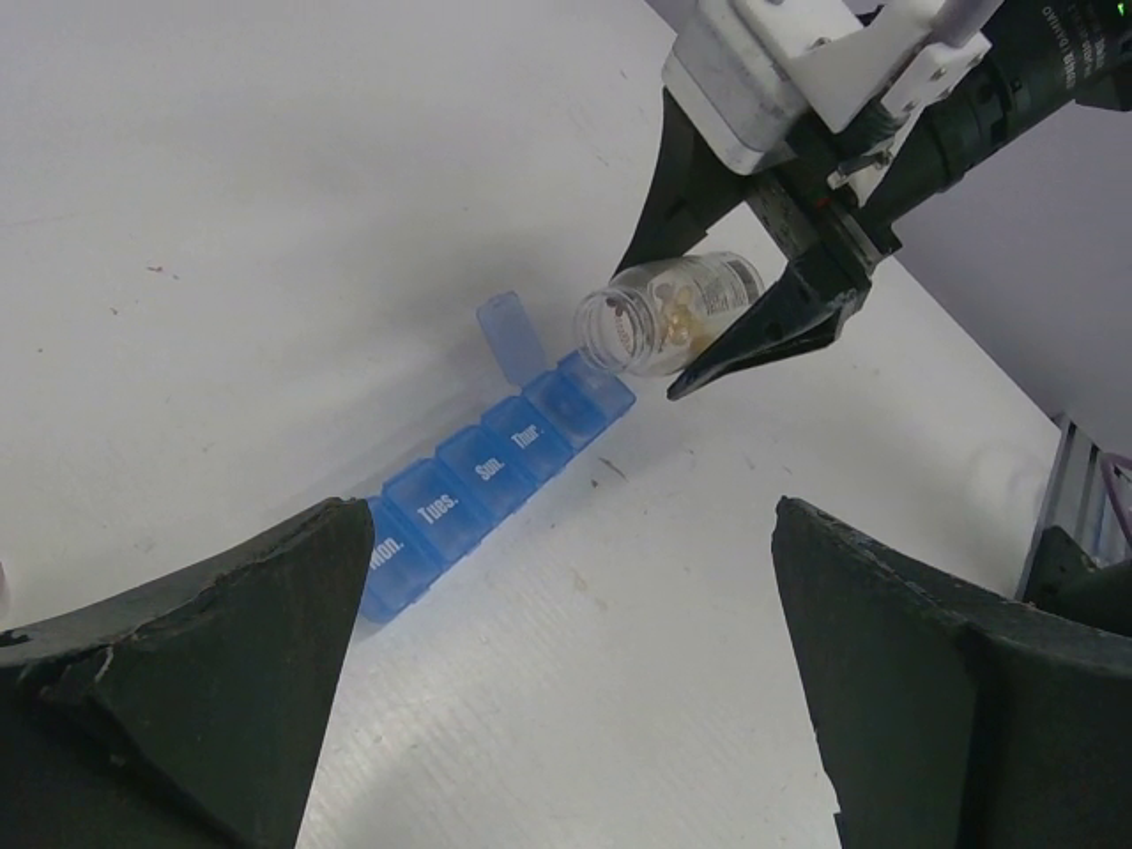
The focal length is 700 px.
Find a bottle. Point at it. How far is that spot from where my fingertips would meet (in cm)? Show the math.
Where the fingertips would meet: at (567, 515), depth ~ 14.9 cm
Bottle: at (662, 310), depth ~ 29.1 cm
Forward = object depth - fingertip depth = 29.1 - 14.9 = 14.2 cm
Right of the fingertips ~ 4.0 cm
Down from the fingertips ~ -6.9 cm
Straight-line distance = sqrt(forward**2 + right**2 + down**2) = sqrt(14.2**2 + 4.0**2 + (-6.9)**2) = 16.3 cm
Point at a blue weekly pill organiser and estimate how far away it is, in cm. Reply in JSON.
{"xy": [434, 512], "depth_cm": 25.7}
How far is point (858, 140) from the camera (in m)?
0.169
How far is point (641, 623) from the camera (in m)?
0.303
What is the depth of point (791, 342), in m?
0.298
